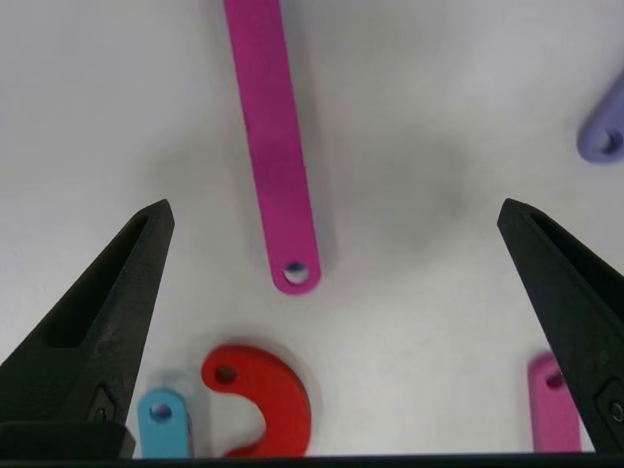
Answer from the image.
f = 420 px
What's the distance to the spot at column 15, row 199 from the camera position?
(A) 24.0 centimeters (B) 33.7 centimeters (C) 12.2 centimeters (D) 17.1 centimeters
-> D
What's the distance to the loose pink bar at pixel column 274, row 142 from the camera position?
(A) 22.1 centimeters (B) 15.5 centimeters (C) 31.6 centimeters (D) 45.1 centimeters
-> B
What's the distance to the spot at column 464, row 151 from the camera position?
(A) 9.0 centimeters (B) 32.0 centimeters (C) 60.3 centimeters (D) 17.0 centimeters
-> D
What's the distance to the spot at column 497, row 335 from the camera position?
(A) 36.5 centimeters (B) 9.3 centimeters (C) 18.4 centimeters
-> C
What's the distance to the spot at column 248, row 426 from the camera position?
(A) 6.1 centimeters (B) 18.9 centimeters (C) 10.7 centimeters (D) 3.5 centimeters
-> B
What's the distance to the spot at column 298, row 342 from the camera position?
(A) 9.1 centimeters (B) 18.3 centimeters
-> B
